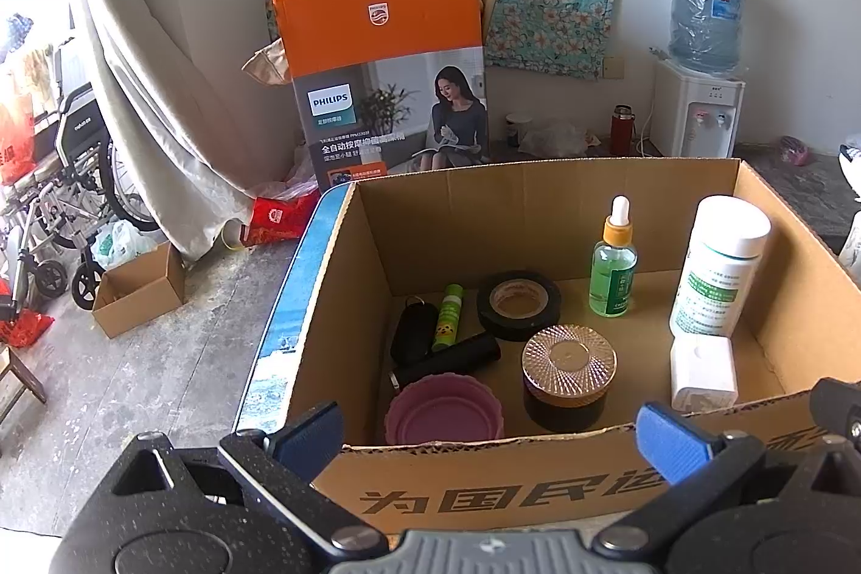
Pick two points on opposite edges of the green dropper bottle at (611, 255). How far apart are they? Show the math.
True size ≈ 3.2 cm
Opposite edges: (593, 252), (637, 260)
Size in pixels = √((637 − 593)² + (260 − 252)²) = 45 px
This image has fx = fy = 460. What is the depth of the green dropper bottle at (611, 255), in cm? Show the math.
Distance = focal length × true size / size in pixels = 460 × 3.2 / 45 = 32.7 cm
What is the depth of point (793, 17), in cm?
127.9
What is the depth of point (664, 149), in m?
1.60
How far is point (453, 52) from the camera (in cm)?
93.1
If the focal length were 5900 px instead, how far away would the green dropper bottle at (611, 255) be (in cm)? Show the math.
Distance = focal length × true size / size in pixels = 5900 × 3.2 / 45 = 419.6 cm
